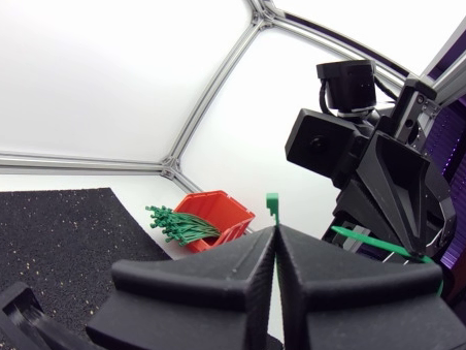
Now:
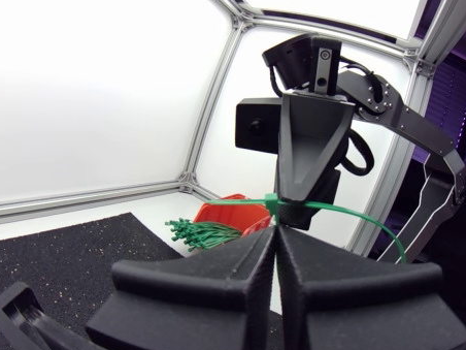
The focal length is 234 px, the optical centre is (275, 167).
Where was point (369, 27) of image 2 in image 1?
[382, 54]
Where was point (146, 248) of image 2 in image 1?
[122, 229]
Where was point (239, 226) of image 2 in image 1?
[216, 224]
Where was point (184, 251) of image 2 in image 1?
[160, 240]
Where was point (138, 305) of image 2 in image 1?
on the gripper
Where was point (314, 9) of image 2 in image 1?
[338, 26]
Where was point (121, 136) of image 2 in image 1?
[115, 107]
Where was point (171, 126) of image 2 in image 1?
[167, 107]
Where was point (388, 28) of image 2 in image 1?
[404, 61]
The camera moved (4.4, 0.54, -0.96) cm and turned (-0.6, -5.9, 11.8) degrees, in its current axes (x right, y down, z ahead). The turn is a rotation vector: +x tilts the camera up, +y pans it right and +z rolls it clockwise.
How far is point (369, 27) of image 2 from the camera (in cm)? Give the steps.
Same point in image 1: (382, 54)
Lens distortion: too large to triangulate
Depth ≈ 62.0 cm
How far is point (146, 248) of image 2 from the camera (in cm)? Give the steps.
Same point in image 1: (122, 229)
Lens distortion: too large to triangulate
Depth ≈ 47.6 cm
